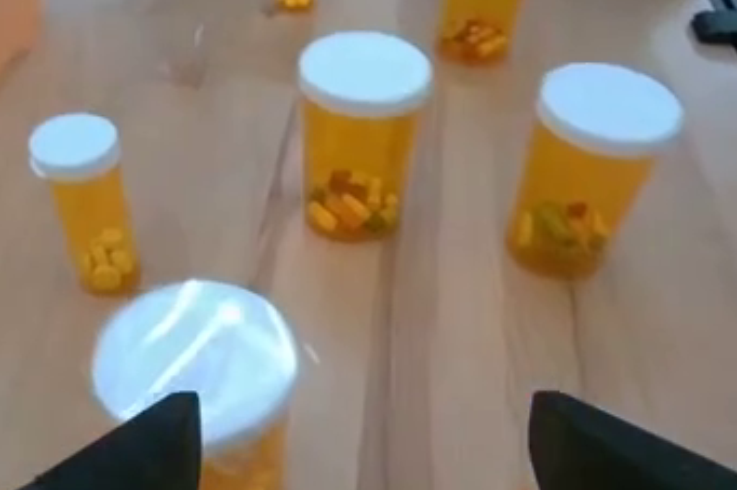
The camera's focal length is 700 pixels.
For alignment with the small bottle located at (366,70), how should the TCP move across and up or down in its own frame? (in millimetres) 9 millimeters to the right, 49 millimeters up
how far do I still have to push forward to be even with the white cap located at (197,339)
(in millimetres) approx. 47 millimeters
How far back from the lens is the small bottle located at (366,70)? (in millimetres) approx. 232 millimeters
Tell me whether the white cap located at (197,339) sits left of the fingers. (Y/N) Y
